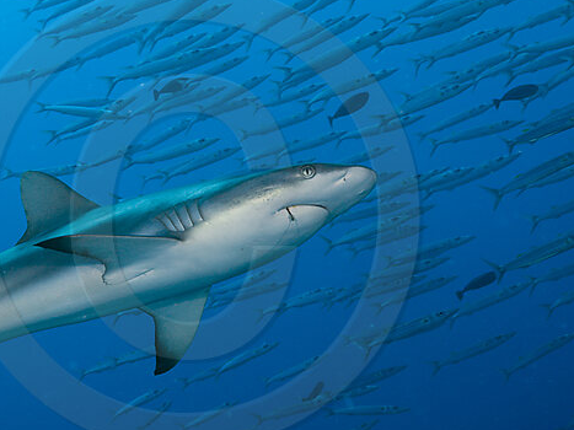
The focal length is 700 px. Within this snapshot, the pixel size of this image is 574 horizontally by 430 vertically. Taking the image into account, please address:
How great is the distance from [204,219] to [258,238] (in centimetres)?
24

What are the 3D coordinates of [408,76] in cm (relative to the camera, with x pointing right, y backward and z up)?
(1030, -6246, 1210)

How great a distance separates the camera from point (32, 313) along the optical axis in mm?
2830

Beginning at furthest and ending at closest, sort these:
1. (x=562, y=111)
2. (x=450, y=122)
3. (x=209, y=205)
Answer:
1. (x=450, y=122)
2. (x=562, y=111)
3. (x=209, y=205)

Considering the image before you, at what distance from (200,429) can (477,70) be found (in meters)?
7.18

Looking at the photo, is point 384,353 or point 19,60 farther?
point 384,353

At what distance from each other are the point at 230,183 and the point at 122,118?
798 centimetres

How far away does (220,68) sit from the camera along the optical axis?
1268 centimetres

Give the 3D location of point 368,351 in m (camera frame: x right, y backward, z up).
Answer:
(1.06, -9.85, -1.87)

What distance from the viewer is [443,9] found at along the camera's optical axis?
10.5m

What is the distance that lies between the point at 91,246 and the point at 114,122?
863 cm

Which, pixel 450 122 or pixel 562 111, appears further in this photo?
pixel 450 122

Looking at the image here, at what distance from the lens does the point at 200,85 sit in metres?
10.3

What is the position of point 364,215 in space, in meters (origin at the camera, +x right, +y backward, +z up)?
(1.38, -13.27, 0.00)

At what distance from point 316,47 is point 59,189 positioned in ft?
28.3

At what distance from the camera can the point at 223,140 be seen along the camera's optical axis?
1187cm

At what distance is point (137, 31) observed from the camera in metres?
11.8

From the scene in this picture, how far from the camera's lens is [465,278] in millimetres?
60003

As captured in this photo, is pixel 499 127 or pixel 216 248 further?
pixel 499 127

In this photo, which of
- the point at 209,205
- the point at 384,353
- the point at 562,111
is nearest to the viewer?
the point at 209,205

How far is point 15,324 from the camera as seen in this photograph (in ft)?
9.35

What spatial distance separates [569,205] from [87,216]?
36.6 ft

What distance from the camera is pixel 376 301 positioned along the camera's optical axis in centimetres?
1466
